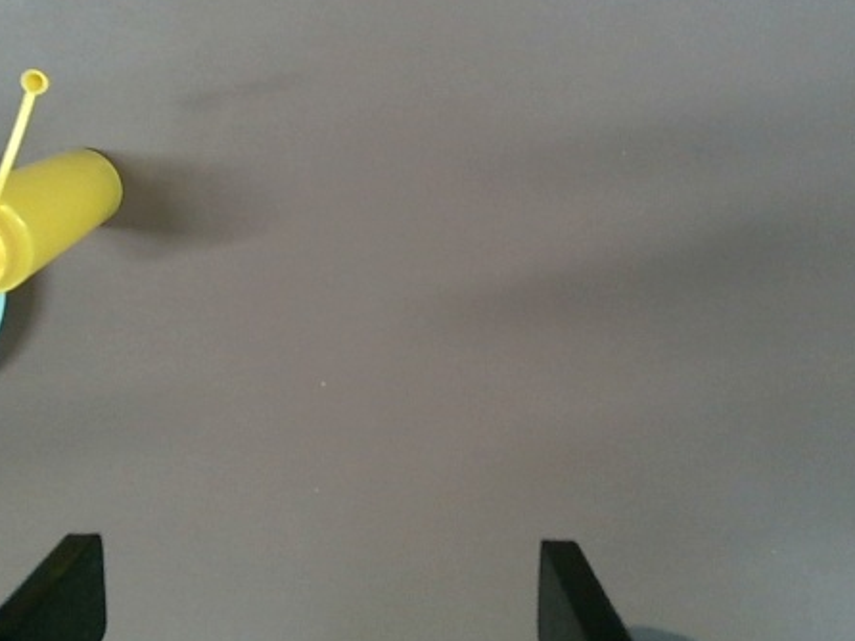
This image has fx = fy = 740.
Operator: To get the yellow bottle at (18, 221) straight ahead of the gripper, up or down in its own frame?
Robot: up
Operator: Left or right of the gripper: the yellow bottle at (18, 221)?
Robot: left
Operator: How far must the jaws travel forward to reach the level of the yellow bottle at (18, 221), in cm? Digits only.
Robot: 16.7
